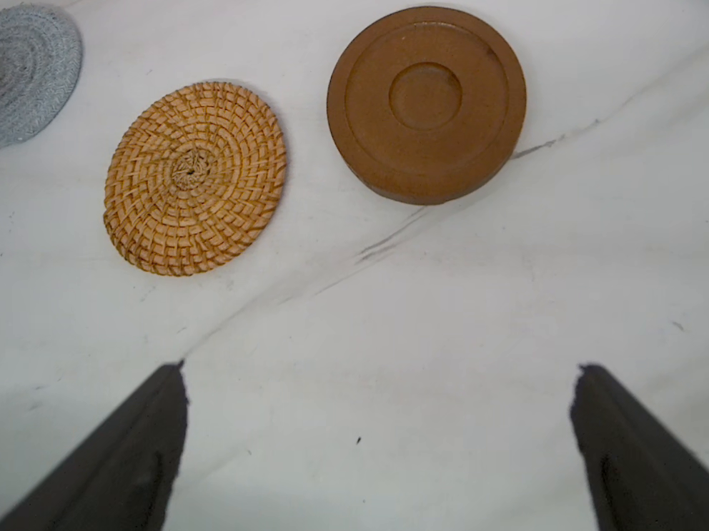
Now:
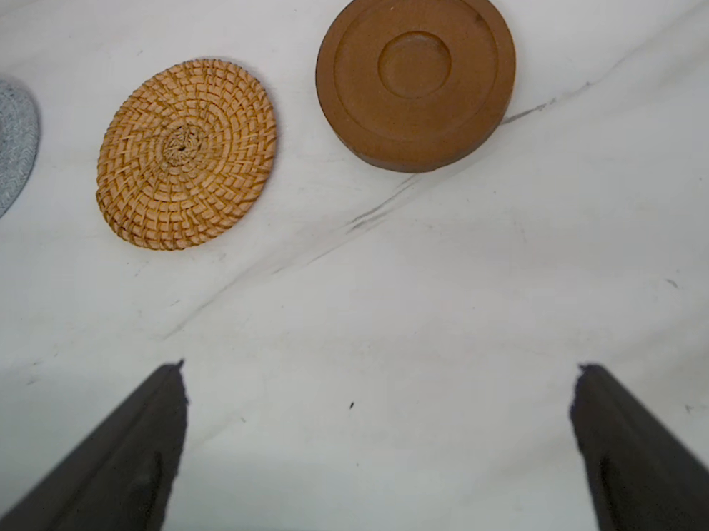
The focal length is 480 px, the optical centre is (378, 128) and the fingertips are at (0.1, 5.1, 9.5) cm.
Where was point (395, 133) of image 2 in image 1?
[406, 165]
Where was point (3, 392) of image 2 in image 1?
[4, 417]
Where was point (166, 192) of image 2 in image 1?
[174, 216]
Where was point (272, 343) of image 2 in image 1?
[279, 374]
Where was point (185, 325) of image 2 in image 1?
[192, 352]
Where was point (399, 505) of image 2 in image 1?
out of view
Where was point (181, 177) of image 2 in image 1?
[190, 202]
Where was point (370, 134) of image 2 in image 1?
[380, 165]
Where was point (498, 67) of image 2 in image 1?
[509, 102]
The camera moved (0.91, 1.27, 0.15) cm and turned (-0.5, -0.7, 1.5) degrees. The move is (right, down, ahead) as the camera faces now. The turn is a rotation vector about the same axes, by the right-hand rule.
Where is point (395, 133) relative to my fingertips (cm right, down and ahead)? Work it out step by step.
Match in image 1: (406, 165)
Lens distortion: small, but non-square pixels can throw off triangulation
Depth: about 24.9 cm
Right of the camera = (x - centre x) * depth / focal length = (395 - 378) * 24.9 / 480 = 0.9 cm
Down from the camera = (y - centre y) * depth / focal length = (133 - 128) * 24.9 / 480 = 0.3 cm
From the fingertips = (right, down, depth) - fingertips = (0.9, 0.3, 24.9) - (0.1, 5.1, 9.5) = (0.8, -4.8, 15.4) cm
Between the fingers? no
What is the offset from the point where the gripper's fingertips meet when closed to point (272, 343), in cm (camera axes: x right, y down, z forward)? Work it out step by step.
Match in image 1: (279, 374)
Lens distortion: small, but non-square pixels can throw off triangulation
Depth: about 22.6 cm
Right of the camera: about -5.0 cm
Down from the camera: about 9.5 cm
From the fingertips = (right, down, depth) - fingertips = (-5.0, 9.5, 22.6) - (0.1, 5.1, 9.5) = (-5.1, 4.4, 13.1) cm
Between the fingers? no
